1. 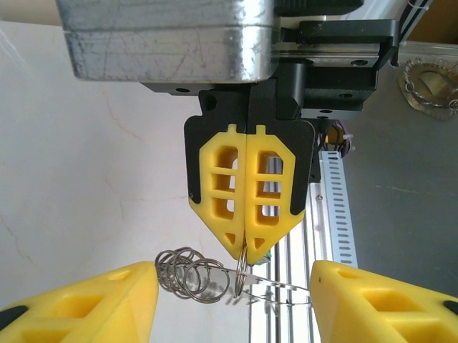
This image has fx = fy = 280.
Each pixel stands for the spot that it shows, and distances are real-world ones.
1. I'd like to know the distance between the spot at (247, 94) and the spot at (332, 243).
~425 mm
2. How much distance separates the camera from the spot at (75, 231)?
~457 mm
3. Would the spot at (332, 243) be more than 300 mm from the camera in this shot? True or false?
true
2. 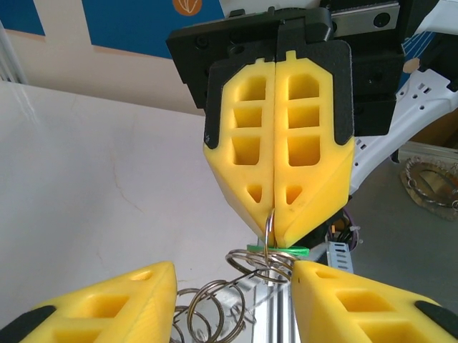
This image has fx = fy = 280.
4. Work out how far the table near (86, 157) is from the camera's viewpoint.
~595 mm
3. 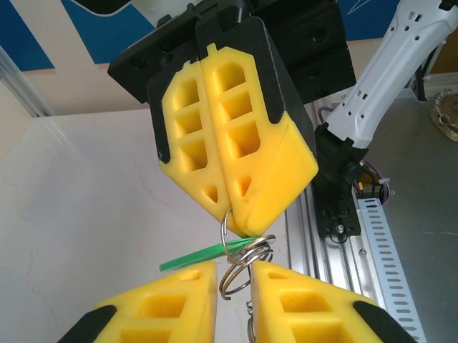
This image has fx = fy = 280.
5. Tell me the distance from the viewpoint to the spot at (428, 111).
~633 mm
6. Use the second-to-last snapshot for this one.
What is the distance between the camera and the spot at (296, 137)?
~93 mm
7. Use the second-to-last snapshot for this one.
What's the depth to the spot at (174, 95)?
~739 mm
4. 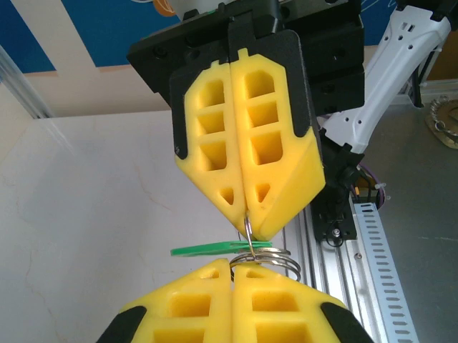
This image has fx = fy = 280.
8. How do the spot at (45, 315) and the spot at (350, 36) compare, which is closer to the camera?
the spot at (350, 36)
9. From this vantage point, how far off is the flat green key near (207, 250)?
~106 mm
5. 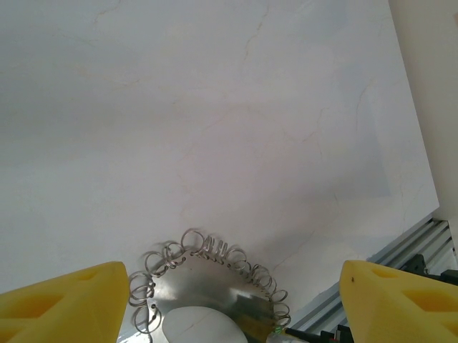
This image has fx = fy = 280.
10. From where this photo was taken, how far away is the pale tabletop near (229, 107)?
~345 mm
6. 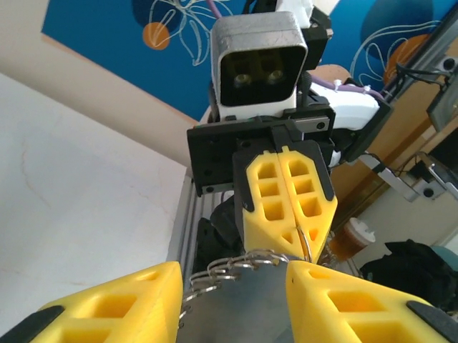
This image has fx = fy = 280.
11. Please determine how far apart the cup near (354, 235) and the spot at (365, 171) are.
~366 mm
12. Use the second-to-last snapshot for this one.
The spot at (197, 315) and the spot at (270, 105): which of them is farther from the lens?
the spot at (270, 105)
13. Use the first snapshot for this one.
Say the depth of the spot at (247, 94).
~109 mm
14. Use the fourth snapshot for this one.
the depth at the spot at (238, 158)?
~96 mm
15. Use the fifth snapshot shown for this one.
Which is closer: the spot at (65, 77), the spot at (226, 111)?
the spot at (65, 77)
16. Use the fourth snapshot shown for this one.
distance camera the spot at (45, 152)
~723 mm
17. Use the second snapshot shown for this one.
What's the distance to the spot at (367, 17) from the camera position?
~113 mm
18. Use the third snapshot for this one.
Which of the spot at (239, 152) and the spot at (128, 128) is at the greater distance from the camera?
the spot at (128, 128)
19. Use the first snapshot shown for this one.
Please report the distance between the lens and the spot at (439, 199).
~518 mm
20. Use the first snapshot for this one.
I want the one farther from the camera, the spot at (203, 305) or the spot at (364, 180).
the spot at (364, 180)
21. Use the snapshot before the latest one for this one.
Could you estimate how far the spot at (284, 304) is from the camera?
~348 mm
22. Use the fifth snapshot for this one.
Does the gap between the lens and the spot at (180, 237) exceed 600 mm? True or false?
false
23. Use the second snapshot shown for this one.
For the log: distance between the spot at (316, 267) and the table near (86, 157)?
~612 mm
